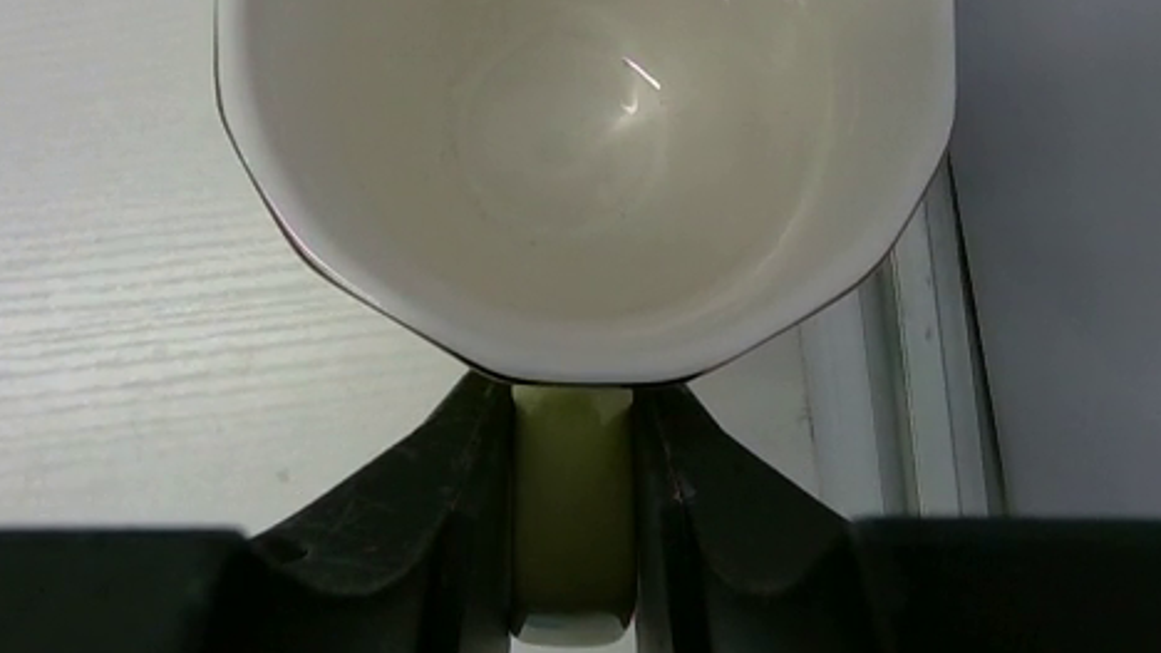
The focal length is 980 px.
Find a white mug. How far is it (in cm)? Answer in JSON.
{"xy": [589, 38], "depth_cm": 14.8}
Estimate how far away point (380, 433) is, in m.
0.216
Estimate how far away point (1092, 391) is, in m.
0.219
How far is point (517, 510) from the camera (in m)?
0.116
